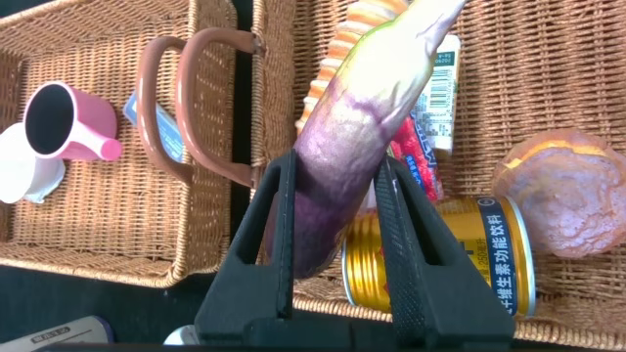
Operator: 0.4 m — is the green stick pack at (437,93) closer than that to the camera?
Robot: Yes
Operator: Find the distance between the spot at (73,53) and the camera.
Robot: 0.445 m
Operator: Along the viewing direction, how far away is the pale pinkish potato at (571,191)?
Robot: 0.173 m
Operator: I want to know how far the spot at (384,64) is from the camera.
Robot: 0.098 m
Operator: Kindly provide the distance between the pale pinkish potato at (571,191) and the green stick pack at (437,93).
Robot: 0.099 m
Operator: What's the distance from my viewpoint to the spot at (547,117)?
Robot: 0.233 m
